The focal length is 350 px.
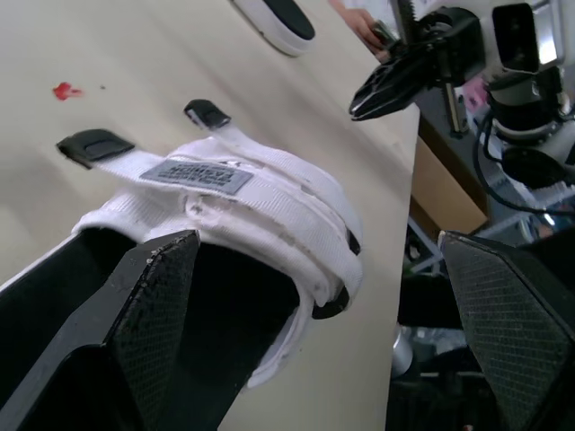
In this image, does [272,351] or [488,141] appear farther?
[488,141]

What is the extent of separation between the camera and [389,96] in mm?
242

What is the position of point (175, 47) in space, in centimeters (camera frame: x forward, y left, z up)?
(23.9, 7.7, 11.6)

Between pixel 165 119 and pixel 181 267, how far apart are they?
0.134 meters

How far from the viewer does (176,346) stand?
0.084 meters

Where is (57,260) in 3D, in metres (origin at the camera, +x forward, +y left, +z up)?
(0.117, 0.077, -0.015)

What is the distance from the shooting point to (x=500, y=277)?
7.4 cm

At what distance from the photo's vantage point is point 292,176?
0.136m

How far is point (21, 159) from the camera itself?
13.3 centimetres

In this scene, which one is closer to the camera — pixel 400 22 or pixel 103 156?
pixel 103 156

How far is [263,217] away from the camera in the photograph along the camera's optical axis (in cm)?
11.8

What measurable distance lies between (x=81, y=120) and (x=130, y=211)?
0.066 meters

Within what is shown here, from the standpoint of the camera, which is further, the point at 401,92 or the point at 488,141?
the point at 488,141

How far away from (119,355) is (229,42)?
29.0cm

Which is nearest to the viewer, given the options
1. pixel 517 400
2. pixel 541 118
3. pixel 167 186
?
pixel 517 400

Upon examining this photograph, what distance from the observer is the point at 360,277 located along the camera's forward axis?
136 mm

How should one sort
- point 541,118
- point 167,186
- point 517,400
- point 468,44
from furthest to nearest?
point 541,118, point 468,44, point 167,186, point 517,400

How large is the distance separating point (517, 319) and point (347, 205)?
0.084 m

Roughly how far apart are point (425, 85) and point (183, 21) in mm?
184

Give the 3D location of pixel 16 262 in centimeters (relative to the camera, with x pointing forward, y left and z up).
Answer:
(11.4, 8.9, -1.5)

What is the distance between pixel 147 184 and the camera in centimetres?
12.4

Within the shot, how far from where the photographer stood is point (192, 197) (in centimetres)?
12.3
